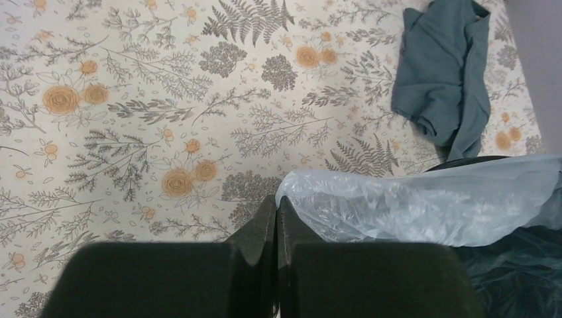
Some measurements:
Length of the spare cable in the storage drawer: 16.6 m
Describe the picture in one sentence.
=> A dark gripper pinches the corner of a pale, thin piece of material over a cream surface printed with leaves and orange flowers, with a blue-green cloth lying at the top right.
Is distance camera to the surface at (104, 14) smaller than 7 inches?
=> nope
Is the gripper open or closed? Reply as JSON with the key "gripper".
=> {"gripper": "closed"}
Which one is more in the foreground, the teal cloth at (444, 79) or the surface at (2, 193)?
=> the surface at (2, 193)
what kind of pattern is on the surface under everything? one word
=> Floral
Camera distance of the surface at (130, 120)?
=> 15.1 inches
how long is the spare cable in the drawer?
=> The spare cable is 16.6 m long.
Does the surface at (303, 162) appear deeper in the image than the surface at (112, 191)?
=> yep
